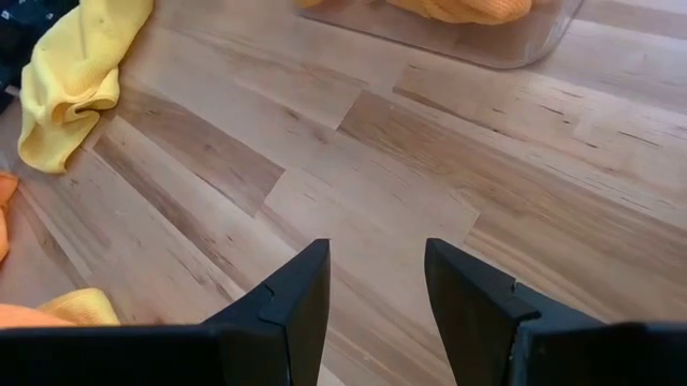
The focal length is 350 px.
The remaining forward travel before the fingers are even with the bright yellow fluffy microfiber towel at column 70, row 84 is 0.287 m.
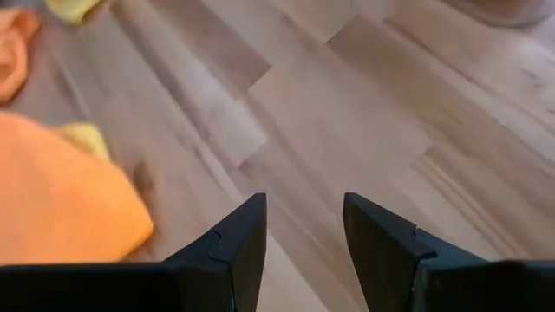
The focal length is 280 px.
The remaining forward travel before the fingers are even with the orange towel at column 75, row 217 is 0.089 m.
